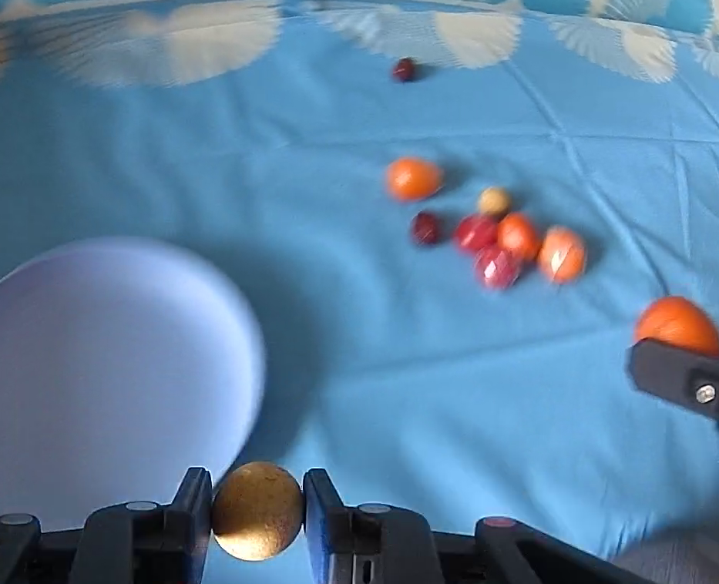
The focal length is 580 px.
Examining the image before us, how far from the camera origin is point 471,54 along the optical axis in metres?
0.603

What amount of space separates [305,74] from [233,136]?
0.117m

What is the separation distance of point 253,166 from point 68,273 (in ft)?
0.576

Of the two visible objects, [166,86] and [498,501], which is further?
[166,86]

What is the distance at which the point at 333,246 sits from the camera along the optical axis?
0.416 metres

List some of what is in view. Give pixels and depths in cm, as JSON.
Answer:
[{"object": "small tan round fruit", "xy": [257, 511], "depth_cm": 12.4}, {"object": "pale lilac plate", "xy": [99, 361], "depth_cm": 32.4}, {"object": "lone orange fruit", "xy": [413, 176], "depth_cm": 43.9}, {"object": "single dark red fruit", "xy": [404, 71], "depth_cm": 53.9}]

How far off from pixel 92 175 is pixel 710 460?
1.737ft

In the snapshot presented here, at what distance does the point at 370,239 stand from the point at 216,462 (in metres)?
0.206

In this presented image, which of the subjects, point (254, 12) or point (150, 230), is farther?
point (254, 12)

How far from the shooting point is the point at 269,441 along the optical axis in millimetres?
318

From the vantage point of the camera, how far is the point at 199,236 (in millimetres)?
405

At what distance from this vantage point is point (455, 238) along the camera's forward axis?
0.428 m

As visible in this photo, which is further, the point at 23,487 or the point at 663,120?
the point at 663,120

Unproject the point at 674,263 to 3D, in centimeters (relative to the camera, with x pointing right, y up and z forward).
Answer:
(29.2, 3.1, 47.1)

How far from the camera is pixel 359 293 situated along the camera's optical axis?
1.294ft

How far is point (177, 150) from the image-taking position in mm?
450

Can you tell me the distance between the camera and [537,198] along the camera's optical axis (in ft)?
1.589

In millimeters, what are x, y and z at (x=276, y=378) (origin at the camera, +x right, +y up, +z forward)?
(-50, -53, 344)
